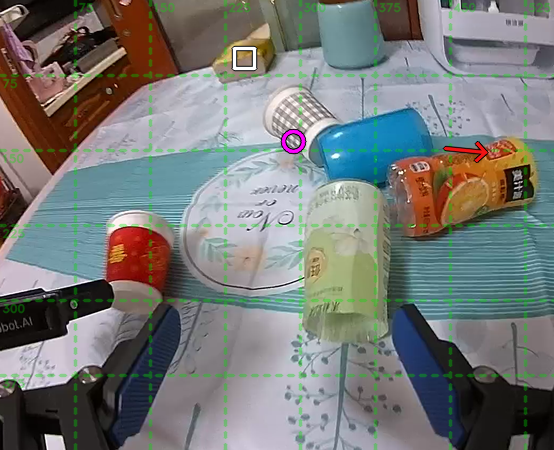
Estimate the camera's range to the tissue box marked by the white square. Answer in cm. 56.9 cm.
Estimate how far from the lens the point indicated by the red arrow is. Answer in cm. 22.0 cm.
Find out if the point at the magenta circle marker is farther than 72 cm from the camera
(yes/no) No.
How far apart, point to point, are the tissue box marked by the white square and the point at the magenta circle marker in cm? 33.3 cm.
